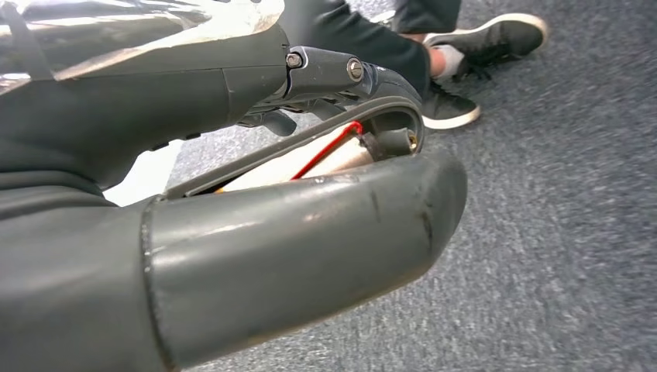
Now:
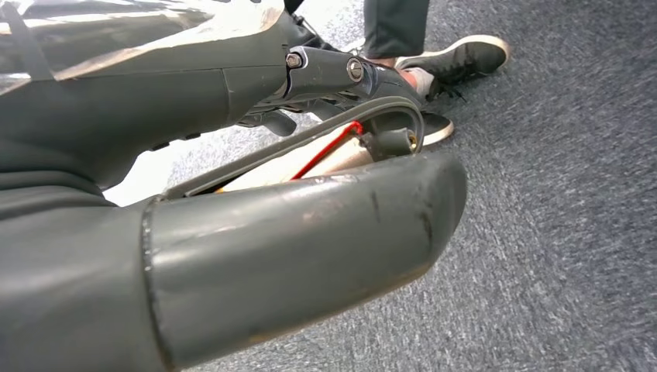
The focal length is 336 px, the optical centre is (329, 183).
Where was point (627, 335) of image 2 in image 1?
[644, 341]
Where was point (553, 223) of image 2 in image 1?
[577, 220]
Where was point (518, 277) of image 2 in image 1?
[535, 272]
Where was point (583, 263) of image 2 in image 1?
[605, 263]
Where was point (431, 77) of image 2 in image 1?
[461, 56]
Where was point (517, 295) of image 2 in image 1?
[532, 290]
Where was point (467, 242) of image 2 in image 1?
[484, 232]
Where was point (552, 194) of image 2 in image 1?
[579, 190]
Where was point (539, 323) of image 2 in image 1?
[552, 320]
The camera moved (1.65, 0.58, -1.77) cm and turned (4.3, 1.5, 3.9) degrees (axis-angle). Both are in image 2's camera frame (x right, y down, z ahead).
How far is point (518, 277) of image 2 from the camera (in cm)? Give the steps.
Match in image 1: (535, 272)
Lens distortion: small
With the camera's turn undone = (535, 272) rotated by (-4.3, -1.5, -3.9) degrees = (534, 284)
Disparity in x = 534 − 518 = 16 px
Pixels from centre = 534 − 329 = 205 px
Depth = (focal length × move right − pixels from centre × move ahead) / disparity = (336 × 1.65 − 205 × (-1.77)) / 16 = (554.4 − (-362.85)) / 16 = 917.25 / 16 = 57.3 cm
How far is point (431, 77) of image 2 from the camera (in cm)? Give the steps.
Match in image 1: (461, 56)
Lens distortion: small
With the camera's turn undone = (461, 56) rotated by (-4.3, -1.5, -3.9) degrees = (440, 77)
Disparity in x = 440 − 431 = 9 px, too small to triangulate
Depth by eye ≈ 82.1 cm
